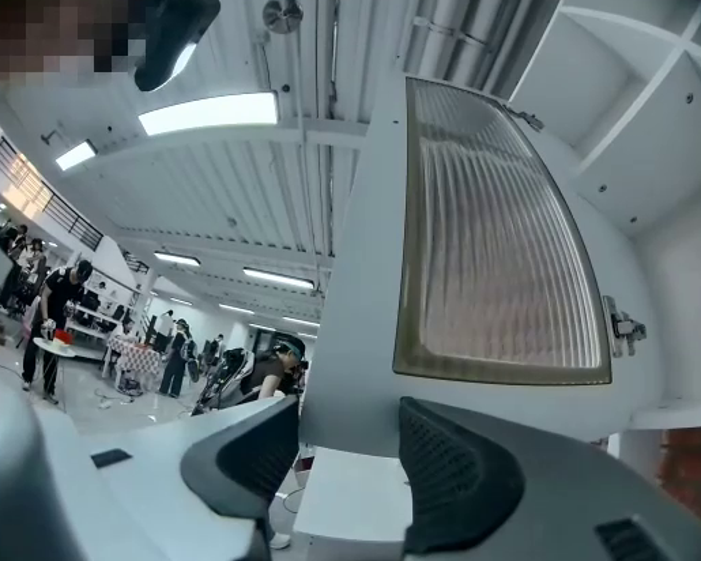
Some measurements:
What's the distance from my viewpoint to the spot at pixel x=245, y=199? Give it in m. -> Somewhere near 2.225 m.
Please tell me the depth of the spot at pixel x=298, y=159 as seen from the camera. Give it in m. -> Somewhere near 1.694 m.
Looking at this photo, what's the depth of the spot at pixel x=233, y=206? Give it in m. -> 2.352 m or so.
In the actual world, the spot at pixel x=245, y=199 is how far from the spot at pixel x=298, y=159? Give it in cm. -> Approximately 94.0 cm.
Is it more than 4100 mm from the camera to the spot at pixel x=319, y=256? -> No.
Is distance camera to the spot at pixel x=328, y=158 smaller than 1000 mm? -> No.
